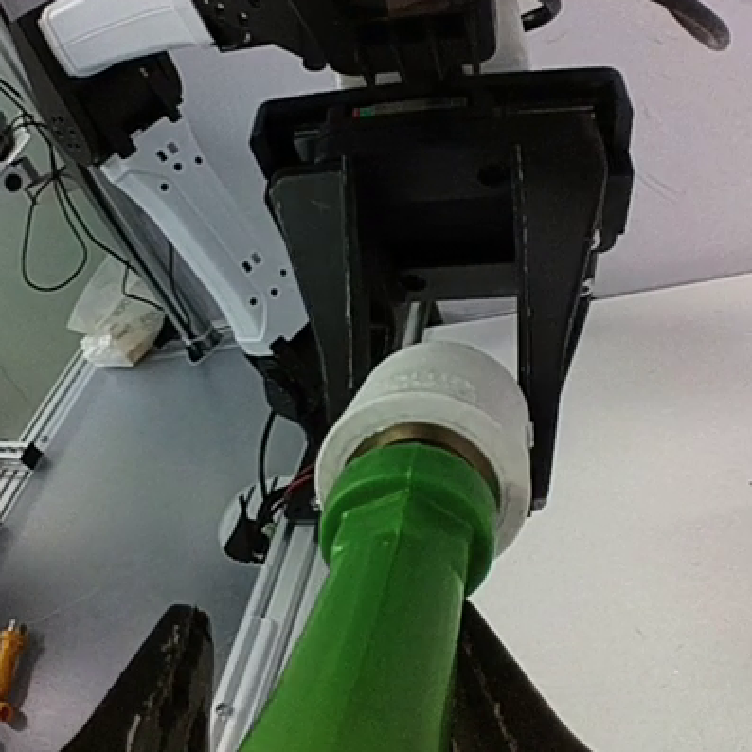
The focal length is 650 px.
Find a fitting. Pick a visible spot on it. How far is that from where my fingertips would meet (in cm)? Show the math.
Where the fingertips would meet: pixel (330, 632), depth ~ 9.4 cm
Fitting: pixel (434, 419), depth ~ 10.4 cm
Ahead = object depth - fingertip depth = 10.4 - 9.4 = 1.0 cm
Right of the fingertips ~ 1.7 cm
Down from the fingertips ~ -3.3 cm
Total distance = sqrt(ahead**2 + right**2 + down**2) = sqrt(1.0**2 + 1.7**2 + (-3.3)**2) = 3.8 cm
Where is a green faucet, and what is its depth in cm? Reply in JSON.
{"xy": [391, 646], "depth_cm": 6.2}
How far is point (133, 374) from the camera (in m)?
0.89
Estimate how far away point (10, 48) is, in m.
0.61
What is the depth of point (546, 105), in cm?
15.1
